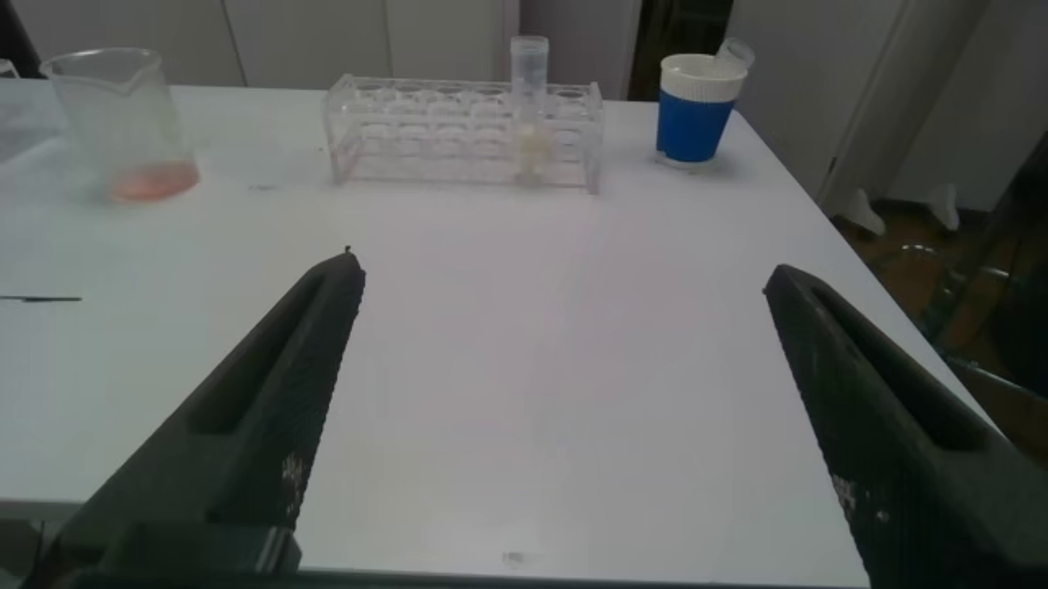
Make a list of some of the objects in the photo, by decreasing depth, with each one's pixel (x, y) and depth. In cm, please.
- clear test tube rack: [426, 131]; 47.4 cm
- blue paper cup: [698, 92]; 47.2 cm
- clear plastic tube: [529, 54]; 43.8 cm
- clear plastic beaker: [118, 103]; 39.8 cm

